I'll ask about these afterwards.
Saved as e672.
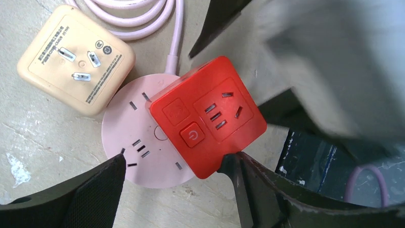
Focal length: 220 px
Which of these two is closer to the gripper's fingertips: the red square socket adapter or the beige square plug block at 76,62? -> The red square socket adapter.
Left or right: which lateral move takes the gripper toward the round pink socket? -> Left.
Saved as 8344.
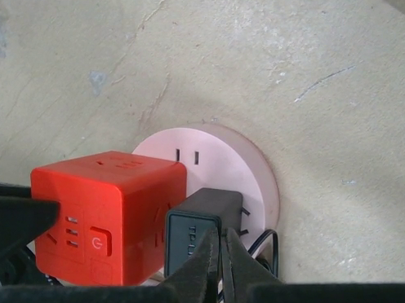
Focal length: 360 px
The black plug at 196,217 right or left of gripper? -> Left.
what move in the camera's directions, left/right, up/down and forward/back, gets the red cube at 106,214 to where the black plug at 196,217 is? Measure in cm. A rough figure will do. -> 4 cm to the right, 0 cm down, 1 cm back.
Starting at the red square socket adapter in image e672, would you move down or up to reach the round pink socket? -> Down.
